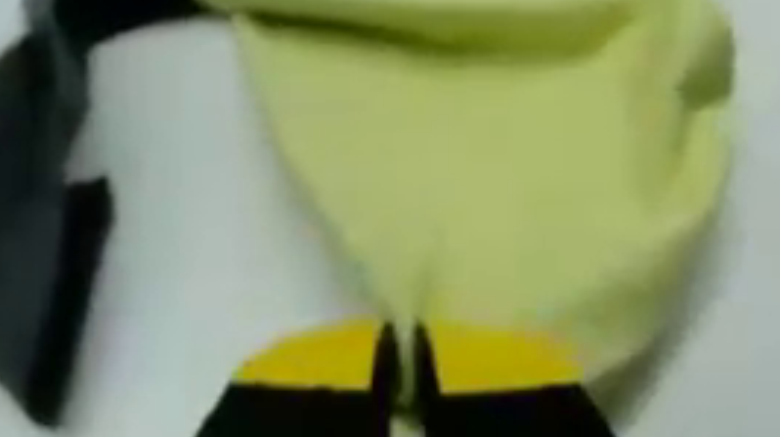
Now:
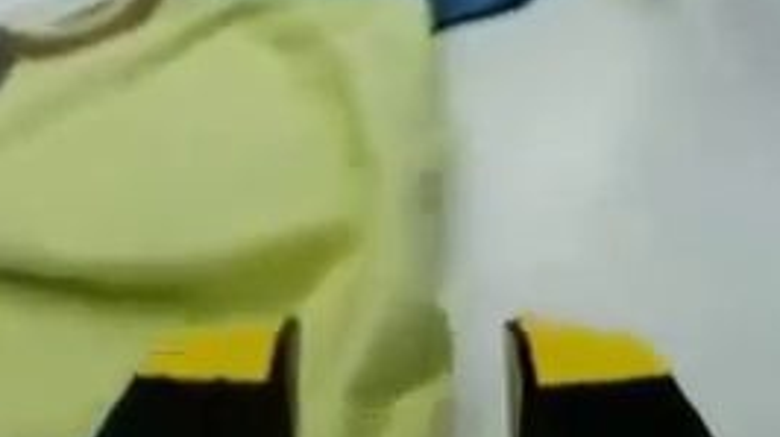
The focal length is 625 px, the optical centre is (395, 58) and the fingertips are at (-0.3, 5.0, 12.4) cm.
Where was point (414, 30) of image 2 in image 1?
out of view
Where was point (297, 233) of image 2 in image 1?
[592, 2]
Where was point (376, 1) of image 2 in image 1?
out of view
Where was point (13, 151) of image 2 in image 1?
out of view
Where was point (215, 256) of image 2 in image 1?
[518, 14]
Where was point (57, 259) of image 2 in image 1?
[360, 7]
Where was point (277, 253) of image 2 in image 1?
[574, 16]
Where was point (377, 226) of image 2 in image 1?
[660, 1]
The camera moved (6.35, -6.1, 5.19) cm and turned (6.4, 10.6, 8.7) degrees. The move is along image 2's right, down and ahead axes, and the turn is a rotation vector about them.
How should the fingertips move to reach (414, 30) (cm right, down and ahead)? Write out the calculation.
Same point in image 1: out of view, so can't triangulate
Estimated depth ≈ 33.2 cm
Right of the camera = (x - centre x) * depth / focal length = (414 - 395) * 33.2 / 625 = 1.0 cm
Down from the camera = (y - centre y) * depth / focal length = (30 - 58) * 33.2 / 625 = -1.5 cm
Offset = (right, down, depth) - fingertips = (1.0, -1.5, 33.2) - (-0.3, 5.0, 12.4) = (1.3, -6.5, 20.8) cm
Between the fingers? no
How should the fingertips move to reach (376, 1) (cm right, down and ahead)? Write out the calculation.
Same point in image 1: out of view, so can't triangulate
Estimated depth ≈ 36.4 cm
Right of the camera = (x - centre x) * depth / focal length = (376 - 395) * 36.4 / 625 = -1.1 cm
Down from the camera = (y - centre y) * depth / focal length = (1 - 58) * 36.4 / 625 = -3.3 cm
Offset = (right, down, depth) - fingertips = (-1.1, -3.3, 36.4) - (-0.3, 5.0, 12.4) = (-0.8, -8.3, 24.0) cm
Between the fingers? no
